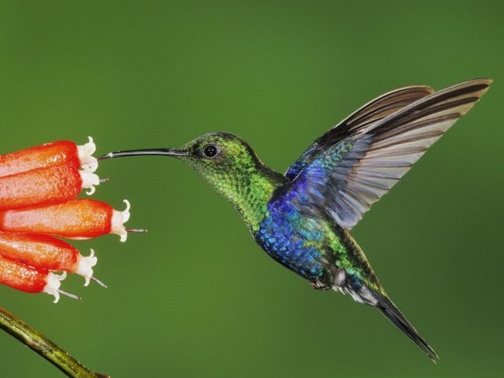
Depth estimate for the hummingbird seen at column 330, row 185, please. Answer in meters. 0.291
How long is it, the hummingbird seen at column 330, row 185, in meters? 0.095
